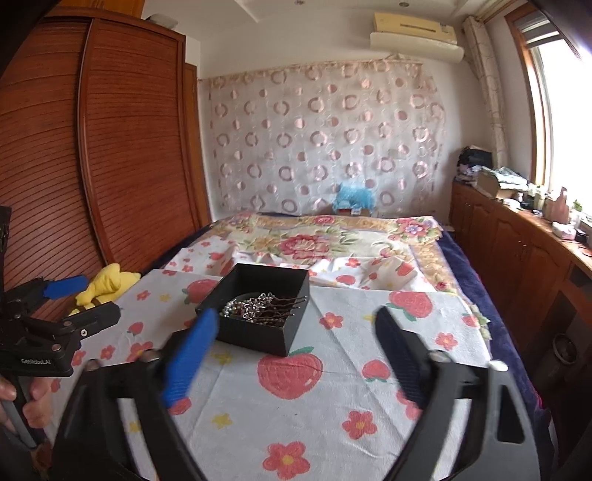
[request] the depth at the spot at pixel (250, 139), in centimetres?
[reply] 201 cm
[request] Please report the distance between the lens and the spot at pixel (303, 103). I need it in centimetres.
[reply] 176 cm
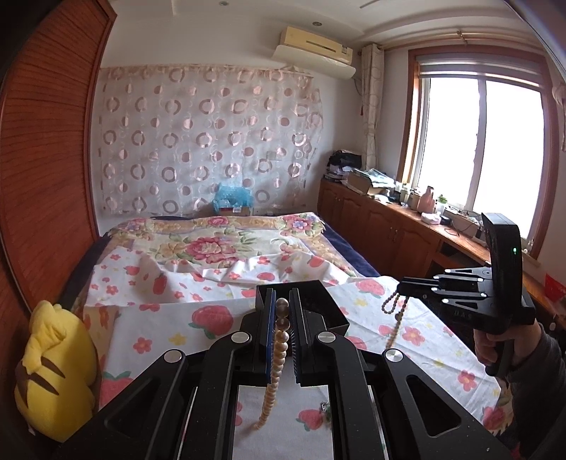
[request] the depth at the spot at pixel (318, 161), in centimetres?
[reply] 229 cm
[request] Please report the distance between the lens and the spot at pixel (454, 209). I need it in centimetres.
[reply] 138 cm
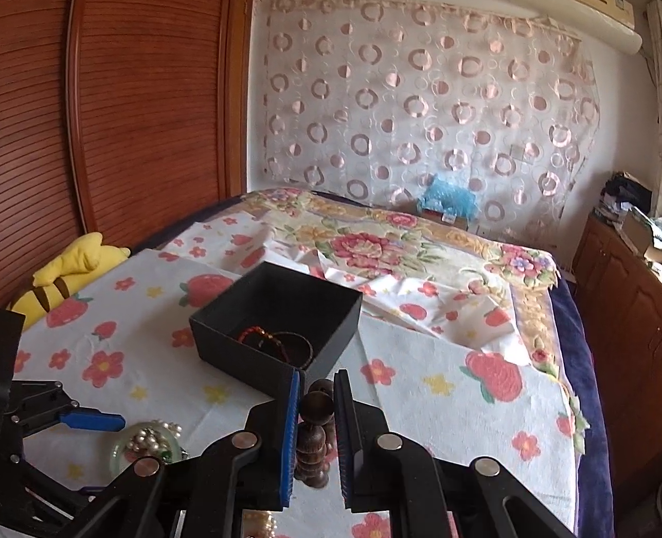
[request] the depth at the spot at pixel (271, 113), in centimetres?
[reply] 212 cm
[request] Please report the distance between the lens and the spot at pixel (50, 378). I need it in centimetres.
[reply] 24 cm
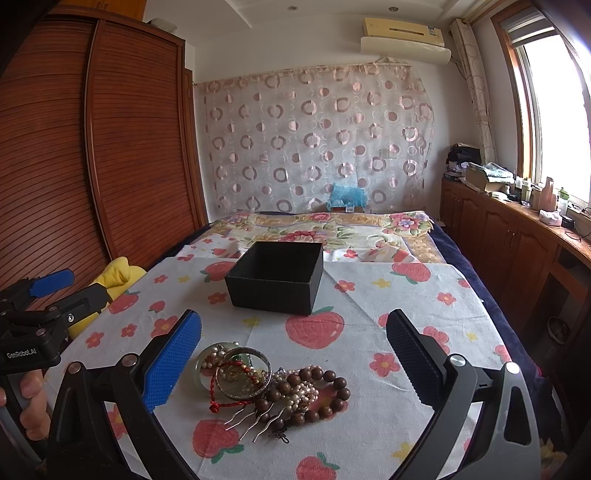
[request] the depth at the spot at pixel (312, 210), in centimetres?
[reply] 227 cm
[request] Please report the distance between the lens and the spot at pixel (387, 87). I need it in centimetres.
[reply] 159 cm
